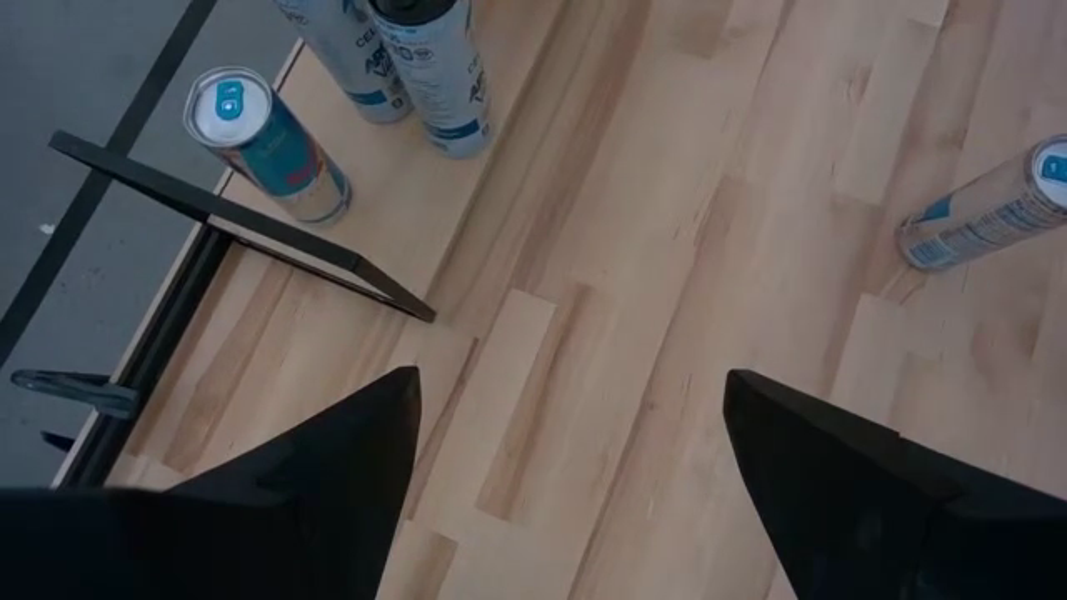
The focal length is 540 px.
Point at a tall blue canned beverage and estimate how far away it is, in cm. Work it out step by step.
Pixel: (1009, 205)
Edges: (978, 179), (1004, 246)
Apparent size = sqrt((1004 - 978)**2 + (246 - 179)**2) = 72 px
True size ~ 4.7 cm
Distance = focal length * true size / apparent size = 540 * 4.7 / 72 = 35.2 cm
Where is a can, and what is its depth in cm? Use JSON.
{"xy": [242, 124], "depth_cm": 30.7}
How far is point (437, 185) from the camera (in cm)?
43.4
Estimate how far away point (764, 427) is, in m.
0.093
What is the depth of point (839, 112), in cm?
48.2
